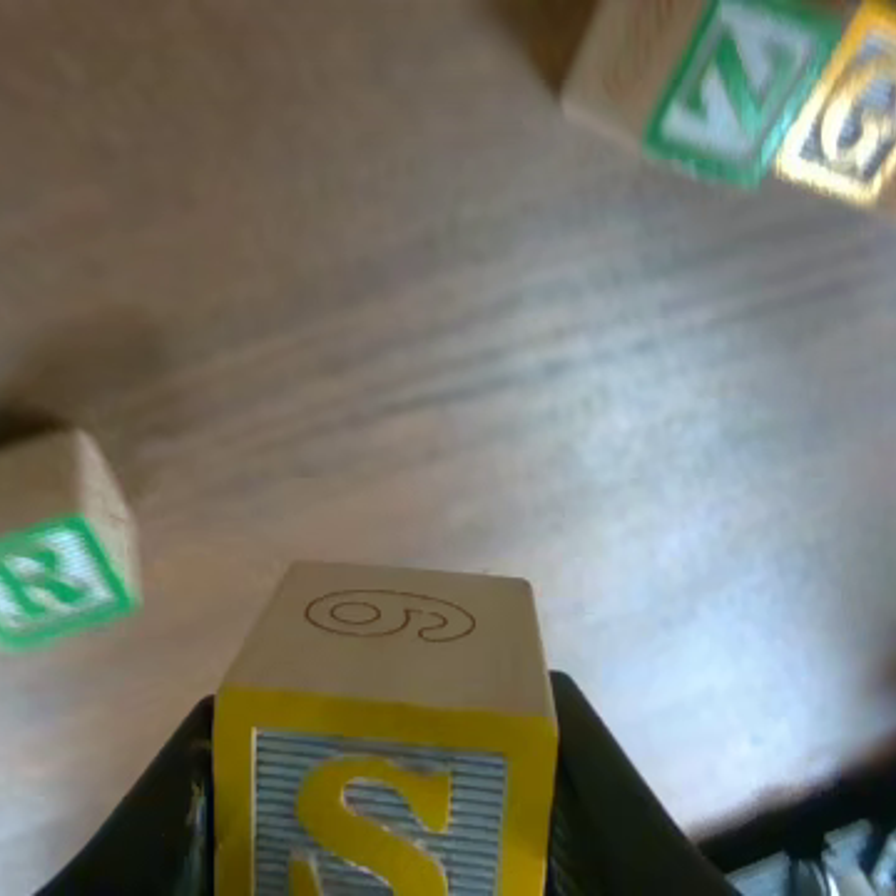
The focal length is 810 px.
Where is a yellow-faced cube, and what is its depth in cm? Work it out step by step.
Pixel: (382, 705)
Opposite edges: (215, 729), (556, 729)
Apparent size = 556 - 215 = 341 px
True size ≈ 3.1 cm
Depth = focal length * true size / apparent size = 810 * 3.1 / 341 = 7.4 cm
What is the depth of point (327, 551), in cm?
22.0
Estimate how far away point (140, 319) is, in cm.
16.7
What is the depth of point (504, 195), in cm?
17.3
